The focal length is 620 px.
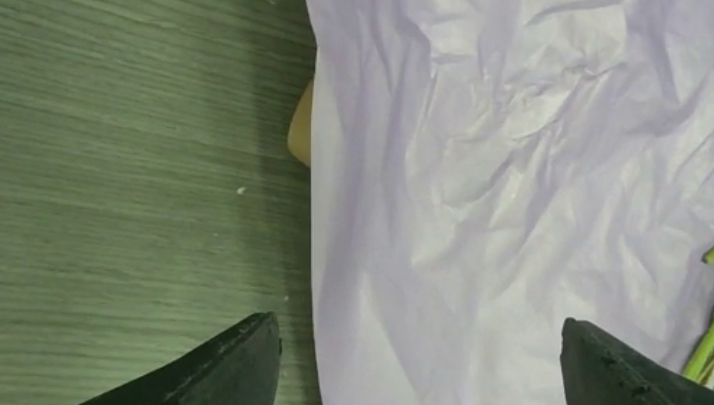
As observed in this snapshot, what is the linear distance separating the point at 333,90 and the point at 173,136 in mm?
59

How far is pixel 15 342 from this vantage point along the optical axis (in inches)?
8.54

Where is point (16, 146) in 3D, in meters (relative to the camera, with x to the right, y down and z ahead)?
(-0.109, -0.018, 0.215)

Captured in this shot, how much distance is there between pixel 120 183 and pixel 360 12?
0.346ft

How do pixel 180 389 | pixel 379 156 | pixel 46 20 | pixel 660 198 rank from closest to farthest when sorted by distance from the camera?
pixel 180 389
pixel 46 20
pixel 379 156
pixel 660 198

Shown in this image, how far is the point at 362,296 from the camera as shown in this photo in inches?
10.05

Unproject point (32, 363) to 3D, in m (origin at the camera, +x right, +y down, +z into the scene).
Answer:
(-0.109, 0.055, 0.219)

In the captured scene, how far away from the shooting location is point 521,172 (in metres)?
0.286

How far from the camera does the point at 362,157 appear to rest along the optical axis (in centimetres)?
24.5

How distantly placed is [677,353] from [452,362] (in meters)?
0.153

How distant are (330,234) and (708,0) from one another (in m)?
0.242

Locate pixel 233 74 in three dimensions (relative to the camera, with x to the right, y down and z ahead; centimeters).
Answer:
(-4.4, -4.7, 23.9)

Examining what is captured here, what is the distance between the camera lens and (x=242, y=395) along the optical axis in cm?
12.0

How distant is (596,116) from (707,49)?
87 millimetres

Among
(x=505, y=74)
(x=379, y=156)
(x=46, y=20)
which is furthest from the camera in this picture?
(x=505, y=74)

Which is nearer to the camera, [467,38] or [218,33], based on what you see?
[218,33]

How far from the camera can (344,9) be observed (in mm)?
229

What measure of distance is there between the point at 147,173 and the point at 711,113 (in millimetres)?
289

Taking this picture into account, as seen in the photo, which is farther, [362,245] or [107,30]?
[362,245]

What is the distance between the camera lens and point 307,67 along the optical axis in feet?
0.816

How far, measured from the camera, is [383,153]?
25.3cm

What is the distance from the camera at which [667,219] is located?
326 millimetres

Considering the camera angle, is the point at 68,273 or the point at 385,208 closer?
the point at 68,273
